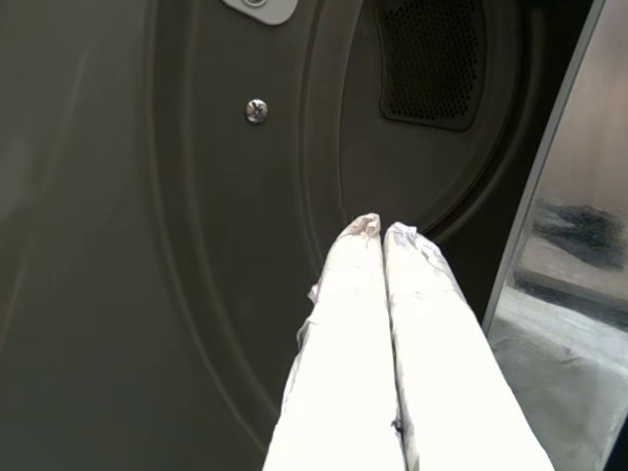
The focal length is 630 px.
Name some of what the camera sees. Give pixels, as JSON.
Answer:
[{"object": "drum", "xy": [421, 73]}]

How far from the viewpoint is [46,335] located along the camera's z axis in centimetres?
23.8

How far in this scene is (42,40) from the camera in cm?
20.8

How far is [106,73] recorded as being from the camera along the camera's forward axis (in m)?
0.217

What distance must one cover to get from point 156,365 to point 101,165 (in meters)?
0.084

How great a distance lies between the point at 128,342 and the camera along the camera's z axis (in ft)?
0.824

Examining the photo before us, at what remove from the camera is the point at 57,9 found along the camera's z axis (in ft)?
0.676

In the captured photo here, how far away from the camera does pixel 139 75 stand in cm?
22.1

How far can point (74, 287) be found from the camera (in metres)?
0.237

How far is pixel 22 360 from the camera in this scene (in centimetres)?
23.9

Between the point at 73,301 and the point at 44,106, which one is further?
the point at 73,301

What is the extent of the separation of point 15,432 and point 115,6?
165 mm

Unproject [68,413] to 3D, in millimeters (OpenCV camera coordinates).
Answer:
(-99, 72, 252)

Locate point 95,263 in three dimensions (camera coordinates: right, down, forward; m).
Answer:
(-0.081, 0.010, 0.236)

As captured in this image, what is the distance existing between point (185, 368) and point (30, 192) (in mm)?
93
